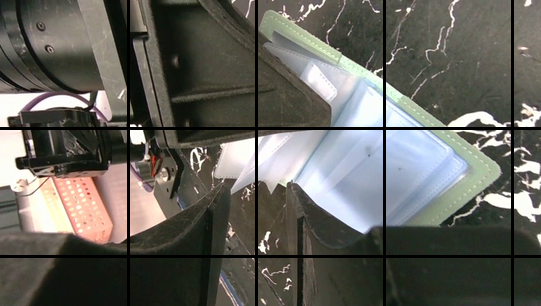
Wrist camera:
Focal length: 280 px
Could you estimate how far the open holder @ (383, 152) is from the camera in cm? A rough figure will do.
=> roughly 16 centimetres
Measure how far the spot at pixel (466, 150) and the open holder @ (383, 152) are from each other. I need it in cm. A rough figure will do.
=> roughly 4 centimetres
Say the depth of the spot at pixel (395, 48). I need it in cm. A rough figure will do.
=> roughly 15 centimetres
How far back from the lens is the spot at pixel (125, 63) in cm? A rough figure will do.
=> roughly 12 centimetres
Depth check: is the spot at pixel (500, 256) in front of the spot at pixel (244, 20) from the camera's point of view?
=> yep
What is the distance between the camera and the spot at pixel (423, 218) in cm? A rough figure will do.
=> roughly 15 centimetres
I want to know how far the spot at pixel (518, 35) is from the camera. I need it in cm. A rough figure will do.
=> roughly 12 centimetres
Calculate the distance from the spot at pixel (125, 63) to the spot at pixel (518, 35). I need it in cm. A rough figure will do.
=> roughly 17 centimetres
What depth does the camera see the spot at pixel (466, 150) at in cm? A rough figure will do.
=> roughly 13 centimetres
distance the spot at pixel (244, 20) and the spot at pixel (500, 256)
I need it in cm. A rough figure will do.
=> roughly 15 centimetres
